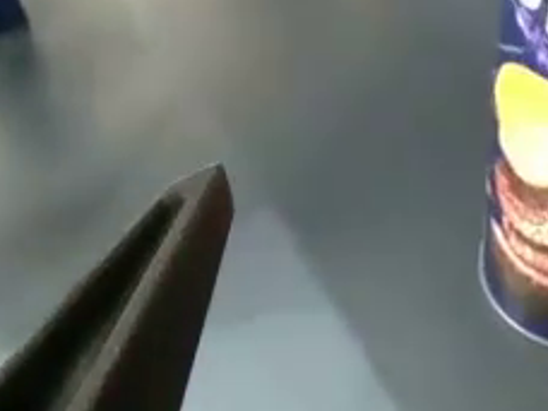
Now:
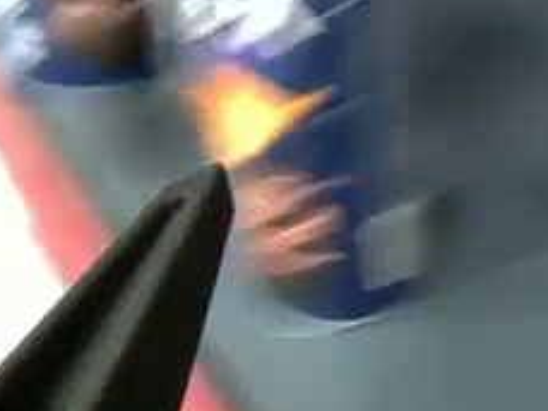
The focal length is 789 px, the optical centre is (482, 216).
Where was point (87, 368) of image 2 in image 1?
on the gripper
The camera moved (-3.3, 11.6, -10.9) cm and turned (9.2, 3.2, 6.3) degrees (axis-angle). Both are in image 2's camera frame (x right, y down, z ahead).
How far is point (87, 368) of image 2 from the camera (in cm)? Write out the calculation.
Match in image 1: it moves with the camera, so can't triangulate
Depth ≈ 8.4 cm
